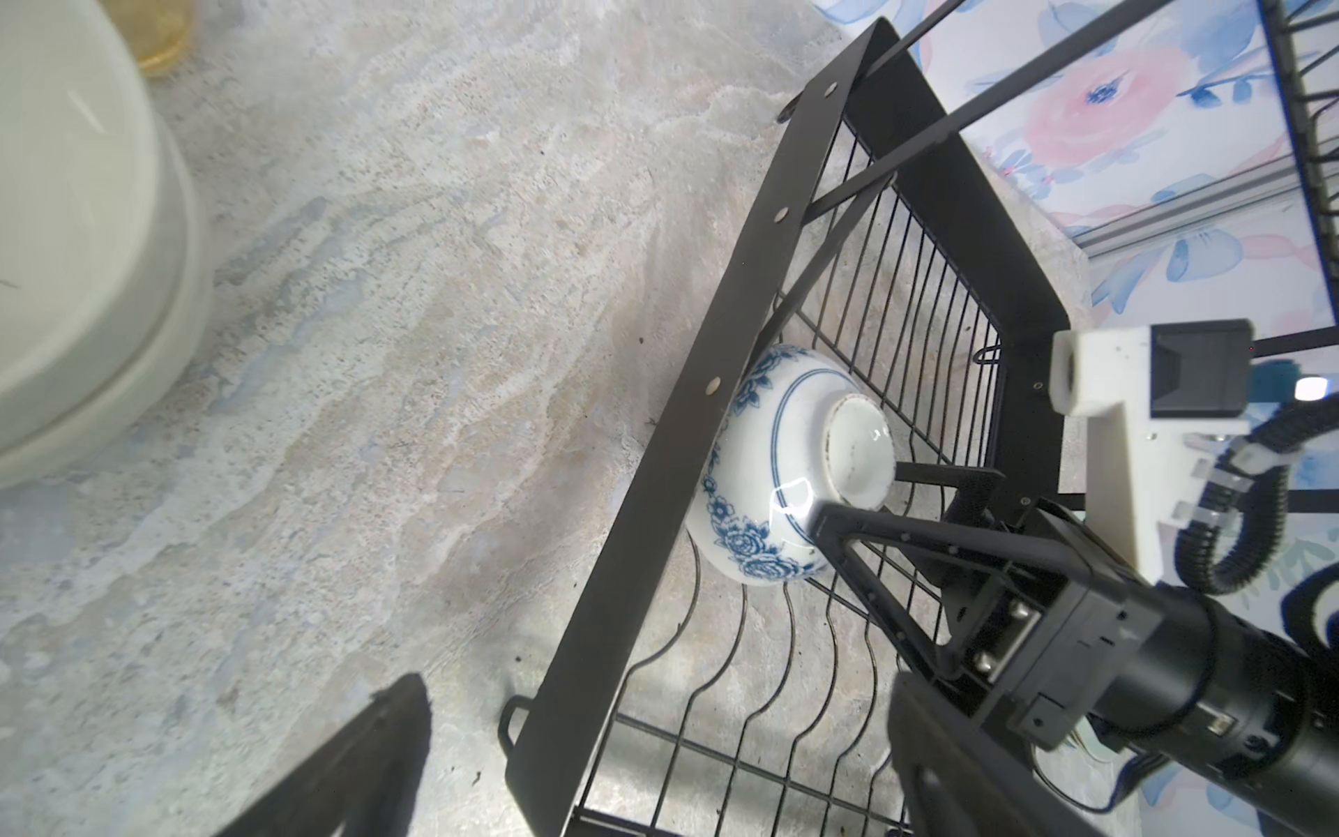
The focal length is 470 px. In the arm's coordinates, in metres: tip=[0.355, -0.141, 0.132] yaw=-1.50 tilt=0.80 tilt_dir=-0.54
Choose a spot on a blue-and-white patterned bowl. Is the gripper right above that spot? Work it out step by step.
Blue-and-white patterned bowl: at (802, 448)
Going straight down, the gripper lands at: (507, 605)
Error right in the picture ≈ 0.093 m
Error up in the picture ≈ 0.059 m
Picture right, in the arm's axes = (cos(yaw), sin(yaw)) = (cos(-1.50), sin(-1.50)) = (0.071, -0.997)
Picture up, in the arm's axes = (-sin(yaw), cos(yaw)) = (0.997, 0.071)
Move = error right × picture right + error up × picture up = 0.093 × (0.071, -0.997) + 0.059 × (0.997, 0.071) = (0.065, -0.089) m
Target = tip + move = (0.355, -0.141) + (0.065, -0.089) = (0.420, -0.230) m
Distance to move = √(0.065² + (-0.089)²) = 0.110 m
Lined up (within 0.02 m)? 0.110 ≥ 0.02, so no
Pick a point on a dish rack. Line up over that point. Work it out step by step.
Dish rack: at (727, 736)
Going straight down, the gripper lands at: (507, 605)
Error right in the picture ≈ 0.116 m
Error up in the picture ≈ -0.073 m
Picture right, in the arm's axes = (cos(yaw), sin(yaw)) = (cos(-1.50), sin(-1.50)) = (0.071, -0.997)
Picture up, in the arm's axes = (-sin(yaw), cos(yaw)) = (0.997, 0.071)
Move = error right × picture right + error up × picture up = 0.116 × (0.071, -0.997) + (-0.073) × (0.997, 0.071) = (-0.065, -0.121) m
Target = tip + move = (0.355, -0.141) + (-0.065, -0.121) = (0.290, -0.262) m
Distance to move = √((-0.065)² + (-0.121)²) = 0.137 m
Lined up to begin with (within 0.02 m)? 0.137 ≥ 0.02, so no
